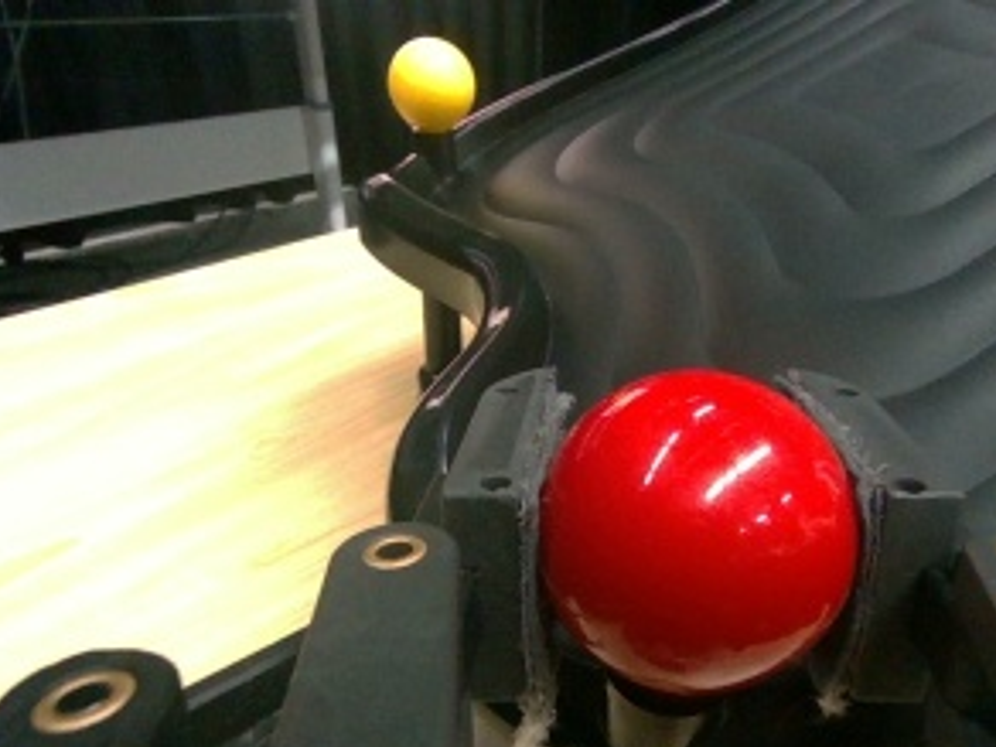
Prompt: How far from the camera would you say the red ball is, in m?
Response: Depth: 0.074 m.

Prompt: Find the true width of the red ball. I need it in m.
Response: The red ball: about 0.034 m.

